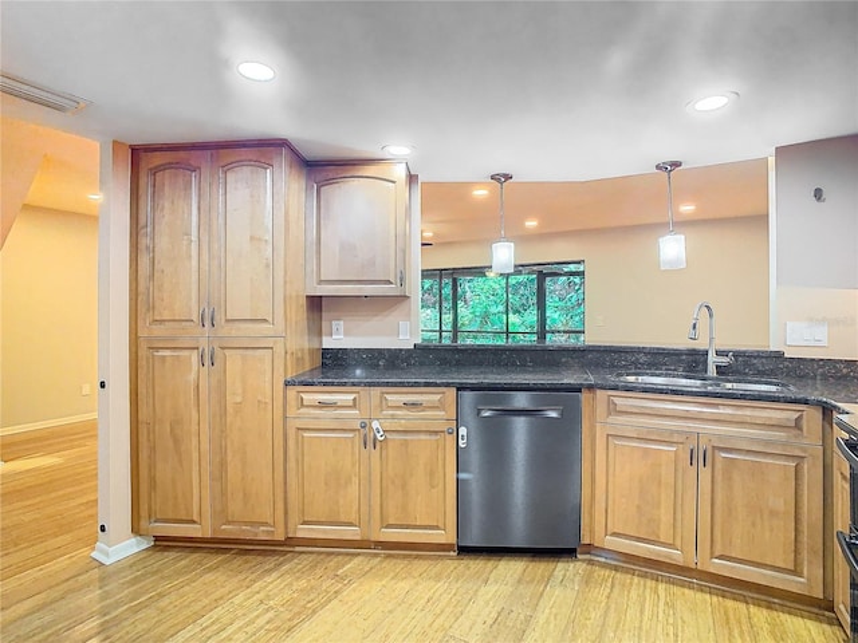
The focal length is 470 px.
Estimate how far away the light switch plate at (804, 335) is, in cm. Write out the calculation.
Opposite edges: (785, 334), (828, 334)
Physical size ≈ 22.5 cm
Size in pixels = 828 − 785 = 43 px
Distance from the camera = focal length × physical size / size in pixels = 470 × 22.5 / 43 = 245.9 cm
